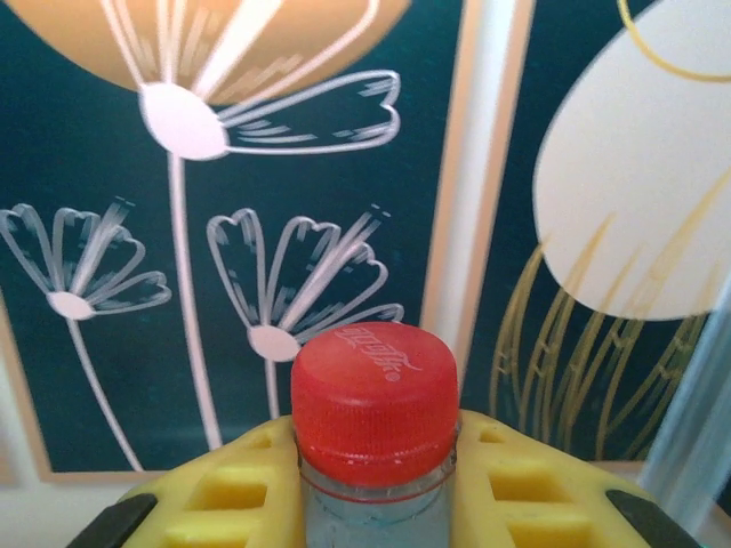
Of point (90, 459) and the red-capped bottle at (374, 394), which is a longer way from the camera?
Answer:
point (90, 459)
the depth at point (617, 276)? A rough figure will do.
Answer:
0.36 metres
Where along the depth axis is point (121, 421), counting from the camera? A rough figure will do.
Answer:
0.37 metres
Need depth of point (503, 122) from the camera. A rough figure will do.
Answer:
0.30 metres
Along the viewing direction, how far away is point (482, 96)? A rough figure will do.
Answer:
0.29 metres
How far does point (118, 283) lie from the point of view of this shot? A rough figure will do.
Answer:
0.32 metres
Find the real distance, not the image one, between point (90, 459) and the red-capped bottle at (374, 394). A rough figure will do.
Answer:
0.42 metres
